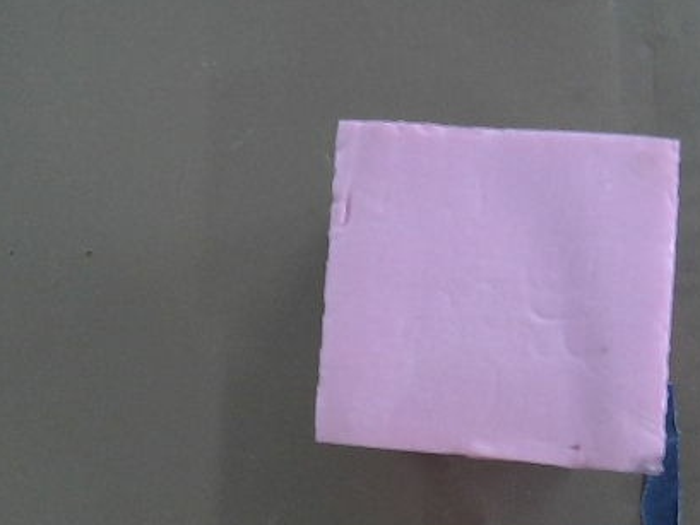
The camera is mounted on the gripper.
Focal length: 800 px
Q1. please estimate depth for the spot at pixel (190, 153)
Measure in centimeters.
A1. approx. 21.4 cm

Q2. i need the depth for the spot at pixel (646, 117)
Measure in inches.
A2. approx. 8.0 in

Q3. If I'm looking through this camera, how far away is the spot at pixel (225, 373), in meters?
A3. approx. 0.207 m

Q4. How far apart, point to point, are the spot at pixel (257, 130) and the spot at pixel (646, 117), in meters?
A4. approx. 0.101 m

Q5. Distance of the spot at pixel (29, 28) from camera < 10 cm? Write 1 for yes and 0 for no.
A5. 0

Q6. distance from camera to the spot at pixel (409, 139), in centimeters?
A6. approx. 14.7 cm

